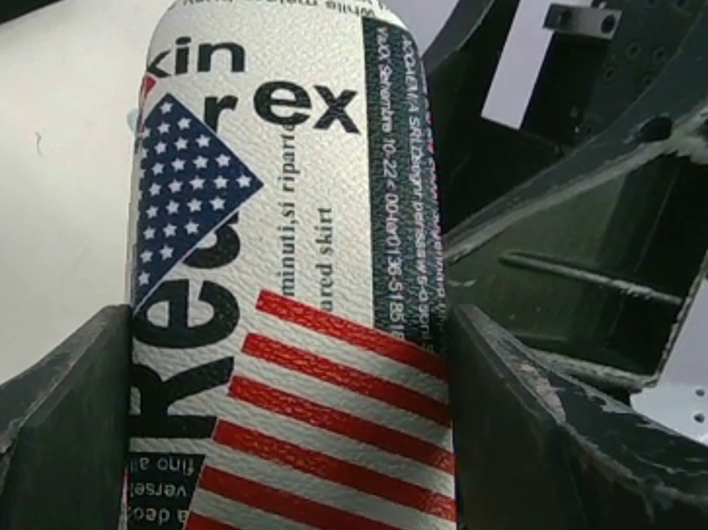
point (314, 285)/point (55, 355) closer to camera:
Point (55, 355)
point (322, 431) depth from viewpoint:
5.1in
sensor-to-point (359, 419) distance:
5.2in
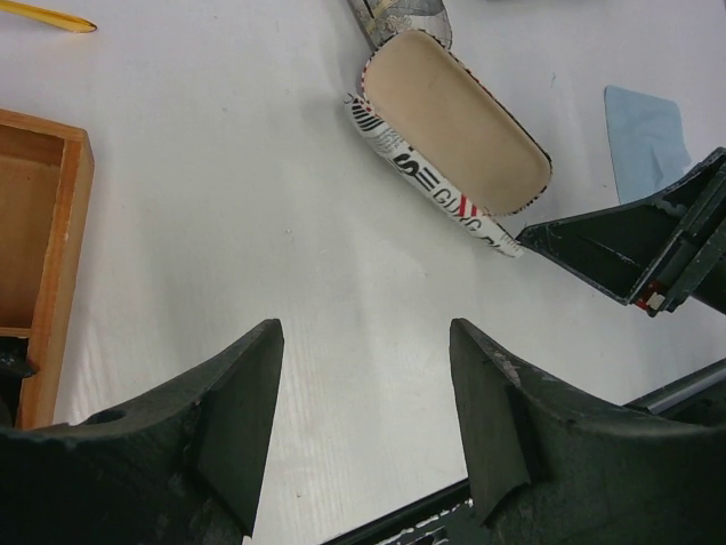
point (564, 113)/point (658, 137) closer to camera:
Point (564, 113)
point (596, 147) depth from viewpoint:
16.6in
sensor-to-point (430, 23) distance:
11.8in
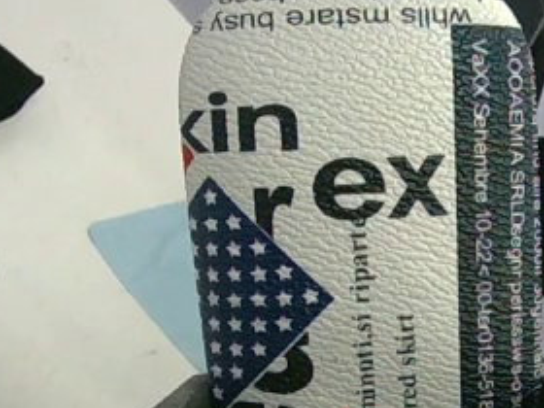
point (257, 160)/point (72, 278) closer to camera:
Point (257, 160)
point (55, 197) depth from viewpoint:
22.2in
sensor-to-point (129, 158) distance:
25.0in
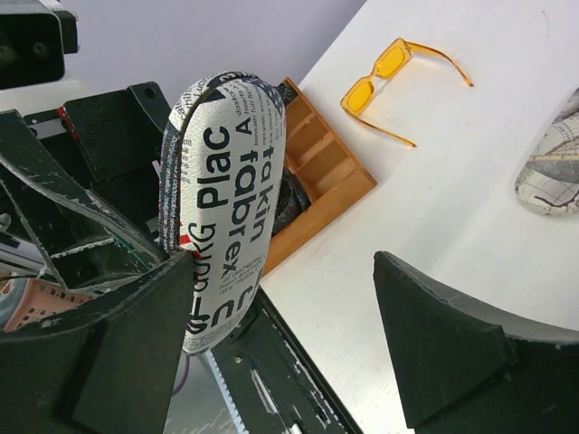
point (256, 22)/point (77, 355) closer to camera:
Point (77, 355)
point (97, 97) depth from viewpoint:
8.5in
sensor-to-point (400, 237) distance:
17.6in
